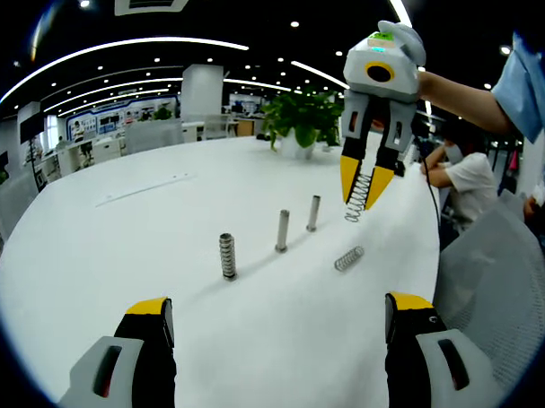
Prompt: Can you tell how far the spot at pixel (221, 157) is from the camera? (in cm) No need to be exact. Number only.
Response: 69

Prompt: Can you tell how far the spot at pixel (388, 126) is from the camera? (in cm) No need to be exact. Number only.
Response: 16

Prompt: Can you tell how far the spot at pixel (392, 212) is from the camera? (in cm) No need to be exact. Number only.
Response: 38

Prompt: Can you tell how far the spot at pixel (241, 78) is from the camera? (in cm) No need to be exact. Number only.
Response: 536

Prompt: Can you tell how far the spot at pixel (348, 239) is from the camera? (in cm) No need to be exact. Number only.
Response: 28

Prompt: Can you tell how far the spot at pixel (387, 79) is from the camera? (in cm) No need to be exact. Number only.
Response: 12

